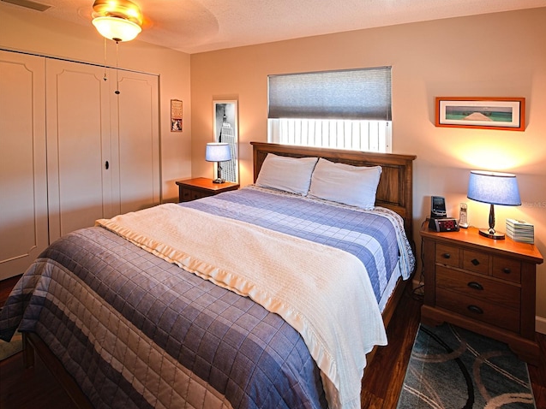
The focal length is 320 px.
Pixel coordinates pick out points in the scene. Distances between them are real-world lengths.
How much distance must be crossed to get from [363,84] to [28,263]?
3696mm

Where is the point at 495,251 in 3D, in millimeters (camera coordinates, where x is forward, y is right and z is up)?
(2141, 1465, -314)

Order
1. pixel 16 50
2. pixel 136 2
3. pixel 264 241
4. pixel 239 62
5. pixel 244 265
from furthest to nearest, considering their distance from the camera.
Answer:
1. pixel 239 62
2. pixel 16 50
3. pixel 136 2
4. pixel 264 241
5. pixel 244 265

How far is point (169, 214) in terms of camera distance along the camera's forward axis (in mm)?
2435

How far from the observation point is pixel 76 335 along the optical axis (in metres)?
1.60

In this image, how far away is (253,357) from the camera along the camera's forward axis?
1064 mm

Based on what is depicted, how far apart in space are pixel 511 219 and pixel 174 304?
8.05ft

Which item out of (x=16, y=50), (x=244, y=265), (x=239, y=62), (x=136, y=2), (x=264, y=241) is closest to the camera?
(x=244, y=265)

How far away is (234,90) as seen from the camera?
13.1ft

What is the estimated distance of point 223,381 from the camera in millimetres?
1067

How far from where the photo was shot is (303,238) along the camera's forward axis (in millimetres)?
2008

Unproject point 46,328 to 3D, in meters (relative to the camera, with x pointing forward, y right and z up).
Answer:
(1.78, -1.24, -0.68)

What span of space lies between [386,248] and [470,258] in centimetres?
65

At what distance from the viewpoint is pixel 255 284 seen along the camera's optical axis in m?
1.42

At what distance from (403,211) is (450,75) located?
1157 millimetres

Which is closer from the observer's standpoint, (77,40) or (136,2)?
(136,2)

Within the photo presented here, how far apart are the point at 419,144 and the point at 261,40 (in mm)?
2031

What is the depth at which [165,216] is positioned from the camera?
238cm

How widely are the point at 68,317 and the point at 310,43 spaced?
3.11 metres

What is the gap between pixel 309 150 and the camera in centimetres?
336

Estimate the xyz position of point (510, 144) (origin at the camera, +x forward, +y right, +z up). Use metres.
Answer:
(2.41, 1.76, 0.45)

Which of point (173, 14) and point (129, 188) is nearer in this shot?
point (173, 14)

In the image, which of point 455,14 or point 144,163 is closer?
point 455,14
